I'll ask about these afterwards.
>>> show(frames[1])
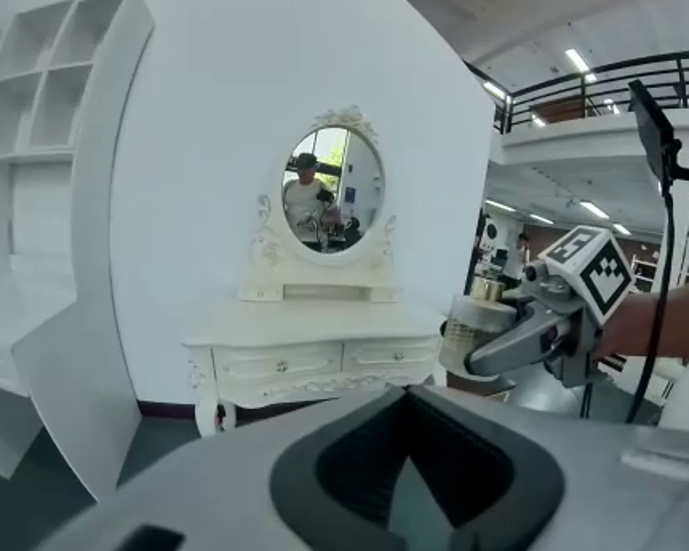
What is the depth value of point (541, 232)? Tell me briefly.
Maybe 4.73 m.
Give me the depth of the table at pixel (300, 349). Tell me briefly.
0.82 m or so.
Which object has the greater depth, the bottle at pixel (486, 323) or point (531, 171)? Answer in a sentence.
My answer is point (531, 171).
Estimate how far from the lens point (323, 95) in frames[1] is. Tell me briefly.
Depth: 1.07 m.
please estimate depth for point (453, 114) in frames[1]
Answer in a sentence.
That's 1.29 m.
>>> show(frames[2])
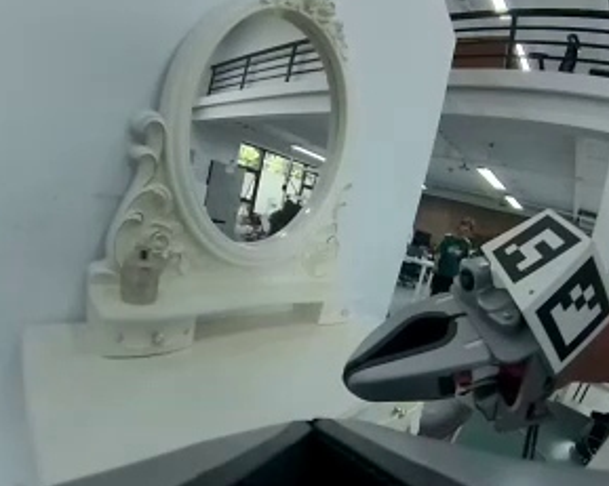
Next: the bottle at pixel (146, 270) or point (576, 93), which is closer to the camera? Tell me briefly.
The bottle at pixel (146, 270).
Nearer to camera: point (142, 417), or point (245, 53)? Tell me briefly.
Point (142, 417), it seems.
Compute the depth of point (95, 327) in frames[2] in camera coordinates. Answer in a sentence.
It's roughly 0.51 m from the lens.
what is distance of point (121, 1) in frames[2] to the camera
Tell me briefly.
Depth: 0.50 m.
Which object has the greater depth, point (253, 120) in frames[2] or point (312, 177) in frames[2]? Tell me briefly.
Looks like point (312, 177) in frames[2].
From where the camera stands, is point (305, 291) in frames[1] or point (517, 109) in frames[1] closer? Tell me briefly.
Point (305, 291) in frames[1], it seems.
